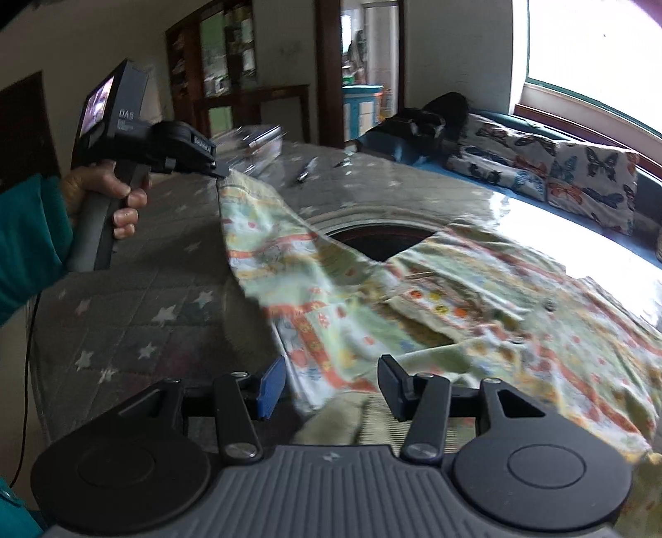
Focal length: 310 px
The quilted table located at (137, 298) from the point at (240, 48), distance? My estimate is 3.682 metres.
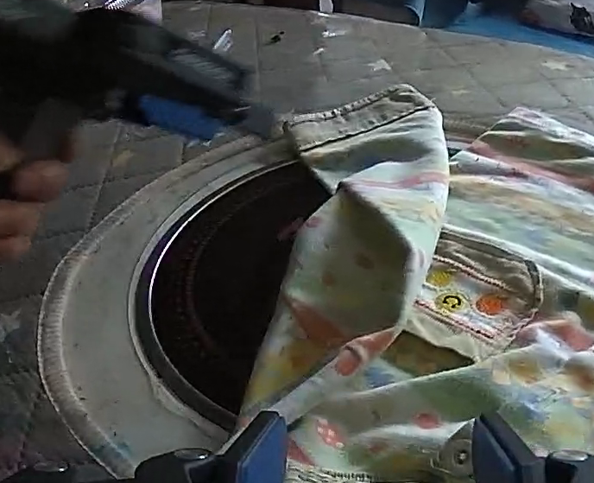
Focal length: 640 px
The round dark inset located at (224, 295) from the point at (10, 30), distance? My estimate is 0.158 metres.
